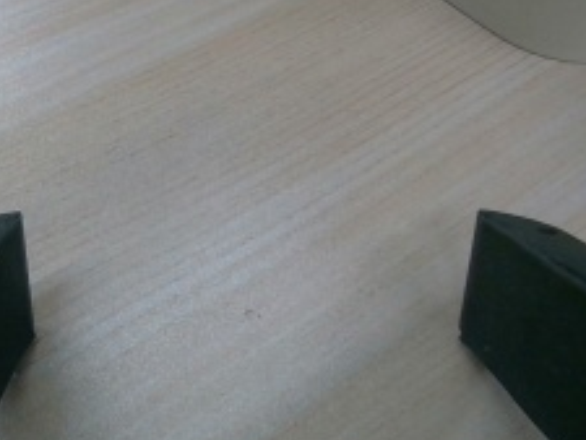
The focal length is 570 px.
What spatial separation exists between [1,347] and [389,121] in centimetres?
9.3

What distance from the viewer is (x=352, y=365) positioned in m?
0.10

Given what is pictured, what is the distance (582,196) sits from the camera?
0.13m

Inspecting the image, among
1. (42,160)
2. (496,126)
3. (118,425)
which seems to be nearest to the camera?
(118,425)

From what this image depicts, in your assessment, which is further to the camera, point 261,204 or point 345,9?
point 345,9

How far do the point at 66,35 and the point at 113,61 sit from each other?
0.01 metres

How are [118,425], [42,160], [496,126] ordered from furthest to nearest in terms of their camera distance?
[496,126]
[42,160]
[118,425]

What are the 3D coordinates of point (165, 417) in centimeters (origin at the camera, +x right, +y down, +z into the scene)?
(-2.1, 3.3, 9.3)

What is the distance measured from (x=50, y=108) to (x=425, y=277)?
8.6 cm

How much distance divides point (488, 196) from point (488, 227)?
0.04 metres

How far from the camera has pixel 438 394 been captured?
0.10 metres

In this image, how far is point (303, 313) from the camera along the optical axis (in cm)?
10.6

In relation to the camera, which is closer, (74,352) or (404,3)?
(74,352)

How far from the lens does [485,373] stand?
105mm

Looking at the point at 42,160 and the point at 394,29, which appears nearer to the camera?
the point at 42,160

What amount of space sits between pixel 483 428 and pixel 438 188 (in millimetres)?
47

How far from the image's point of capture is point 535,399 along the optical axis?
0.272ft

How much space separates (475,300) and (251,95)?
0.07 meters

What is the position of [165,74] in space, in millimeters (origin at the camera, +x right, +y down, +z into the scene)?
(-30, -34, 127)

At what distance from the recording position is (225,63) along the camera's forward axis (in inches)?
5.17

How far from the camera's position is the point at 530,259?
0.266ft

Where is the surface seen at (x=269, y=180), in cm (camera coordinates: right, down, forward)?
(-0.5, -0.8, 11.8)

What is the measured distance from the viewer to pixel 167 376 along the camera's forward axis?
3.79 inches
